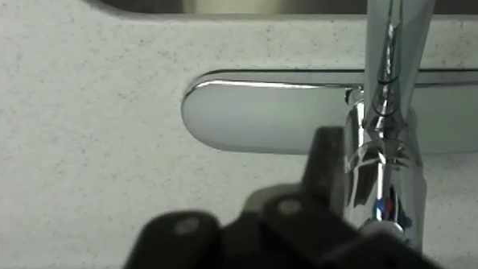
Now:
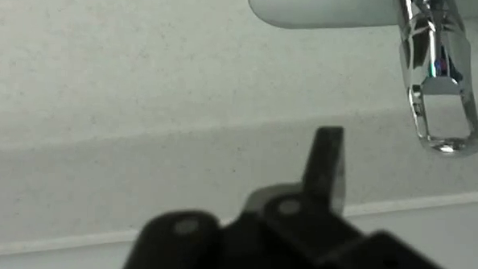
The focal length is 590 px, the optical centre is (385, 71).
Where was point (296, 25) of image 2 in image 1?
[235, 147]
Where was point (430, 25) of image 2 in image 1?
[380, 157]
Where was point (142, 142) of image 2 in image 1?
out of view
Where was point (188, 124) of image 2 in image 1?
[105, 256]
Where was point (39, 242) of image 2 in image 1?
out of view
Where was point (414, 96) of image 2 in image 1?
hidden
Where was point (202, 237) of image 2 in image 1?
on the gripper
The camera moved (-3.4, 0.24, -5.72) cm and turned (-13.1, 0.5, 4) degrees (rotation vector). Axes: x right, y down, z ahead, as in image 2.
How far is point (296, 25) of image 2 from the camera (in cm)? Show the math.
In image 1: (235, 147)
Lens distortion: small
Without the rotation = (235, 147) rotated by (13.1, -0.5, -4) degrees = (231, 22)
Shift in x = 231 − 296 = -65 px
Pixels from centre = 231 − 385 = -154 px
Depth = (focal length × move right − pixels from centre × move ahead) ÷ shift = (590 × (-3.4) − (-154) × (-5.72)) ÷ (-65) = (-2006 − 880.88) ÷ (-65) = -2886.88 ÷ (-65) = 44.4 cm
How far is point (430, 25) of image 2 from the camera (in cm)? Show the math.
In image 1: (380, 157)
Lens distortion: small
Without the rotation = (380, 157) rotated by (13.1, -0.5, -4) degrees = (376, 22)
Shift in x = 376 − 430 = -54 px
Pixels from centre = 376 − 385 = -9 px
Depth = (focal length × move right − pixels from centre × move ahead) ÷ shift = (590 × (-3.4) − (-9) × (-5.72)) ÷ (-54) = (-2006 − 51.48) ÷ (-54) = -2057.48 ÷ (-54) = 38.1 cm
